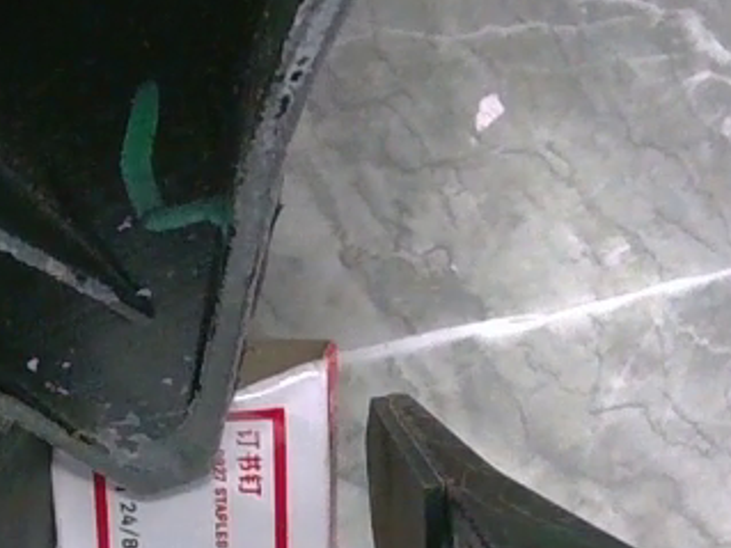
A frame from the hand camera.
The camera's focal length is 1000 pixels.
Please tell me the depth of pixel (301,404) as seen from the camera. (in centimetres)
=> ~13.1 centimetres
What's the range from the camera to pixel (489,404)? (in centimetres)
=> ~16.3 centimetres
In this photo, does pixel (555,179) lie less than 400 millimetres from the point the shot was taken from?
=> yes
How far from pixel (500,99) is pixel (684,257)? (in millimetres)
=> ~40 millimetres
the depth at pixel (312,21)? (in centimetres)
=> ~7.3 centimetres
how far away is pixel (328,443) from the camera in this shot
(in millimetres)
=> ~135 millimetres
